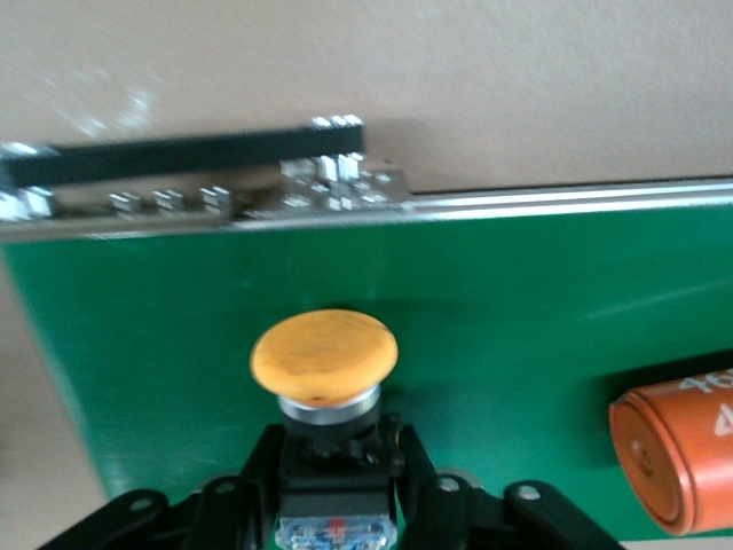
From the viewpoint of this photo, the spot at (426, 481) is 11.6 centimeters away.
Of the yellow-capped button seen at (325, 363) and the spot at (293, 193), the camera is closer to the yellow-capped button seen at (325, 363).
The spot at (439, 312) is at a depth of 14.3 centimeters.
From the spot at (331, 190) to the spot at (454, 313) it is 5.9 centimeters.
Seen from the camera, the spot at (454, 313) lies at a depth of 14.3 centimeters.
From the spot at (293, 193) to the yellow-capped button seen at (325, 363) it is 6.3 centimeters.
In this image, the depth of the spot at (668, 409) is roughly 13.9 centimeters.
